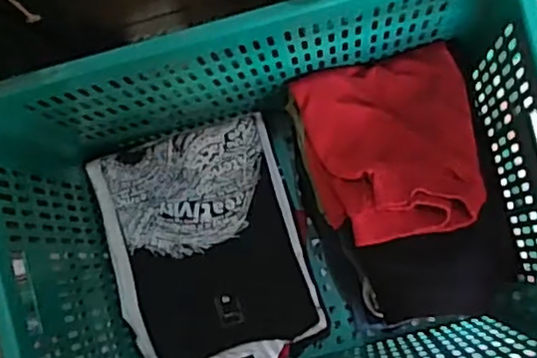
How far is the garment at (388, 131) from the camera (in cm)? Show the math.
Edges: (374, 63), (415, 236)
Real size ≈ 22.1 cm
Size in pixels = √((415 - 374)² + (236 - 63)²) = 178 px
Focal length ≈ 660 px
Distance = focal length · real size / size in pixels = 660 · 22.1 / 178 = 81.9 cm
